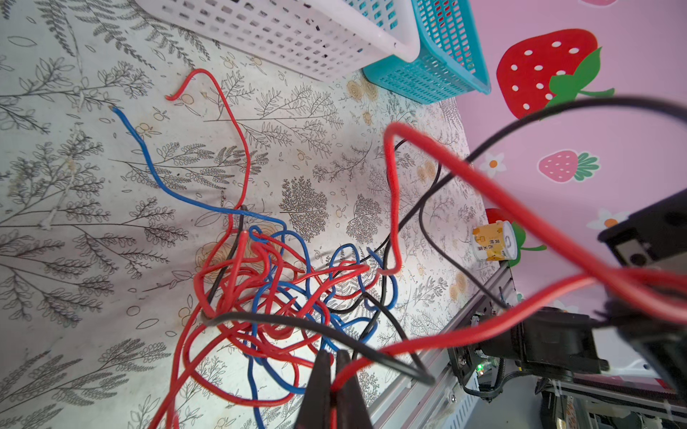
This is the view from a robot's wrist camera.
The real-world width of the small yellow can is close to 0.088 metres.
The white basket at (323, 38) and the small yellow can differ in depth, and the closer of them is the white basket.
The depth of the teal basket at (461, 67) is 0.325 metres.
